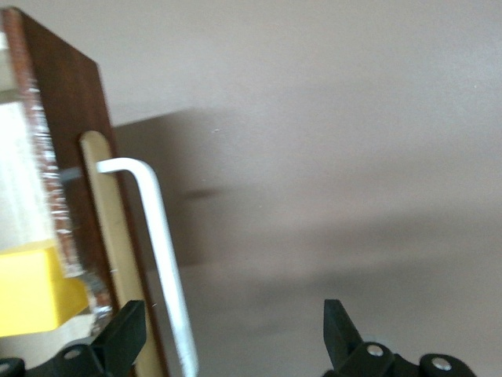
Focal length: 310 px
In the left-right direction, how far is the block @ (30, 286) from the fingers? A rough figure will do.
Left 12cm
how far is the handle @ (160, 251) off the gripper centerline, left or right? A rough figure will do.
Left 5cm
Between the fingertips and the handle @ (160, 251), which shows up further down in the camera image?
The fingertips
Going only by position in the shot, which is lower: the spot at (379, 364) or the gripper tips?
The spot at (379, 364)
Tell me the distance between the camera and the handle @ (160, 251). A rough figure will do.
About 19cm
